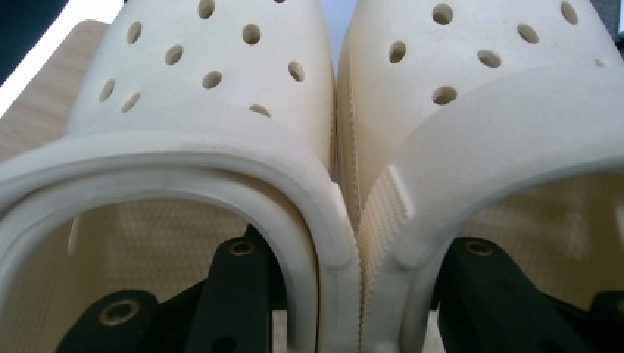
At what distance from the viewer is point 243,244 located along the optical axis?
0.254 feet

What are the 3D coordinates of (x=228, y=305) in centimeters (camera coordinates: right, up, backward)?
(-1.5, -2.3, -5.7)

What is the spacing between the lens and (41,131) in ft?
1.37

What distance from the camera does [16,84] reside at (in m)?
0.45

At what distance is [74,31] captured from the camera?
47.4 centimetres

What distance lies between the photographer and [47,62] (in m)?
0.46

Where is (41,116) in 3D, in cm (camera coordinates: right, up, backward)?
(-36.1, 8.1, -42.6)

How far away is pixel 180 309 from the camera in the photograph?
0.210 ft

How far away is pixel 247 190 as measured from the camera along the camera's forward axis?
66mm

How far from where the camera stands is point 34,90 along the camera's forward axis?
440 millimetres

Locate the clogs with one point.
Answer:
[346, 193]
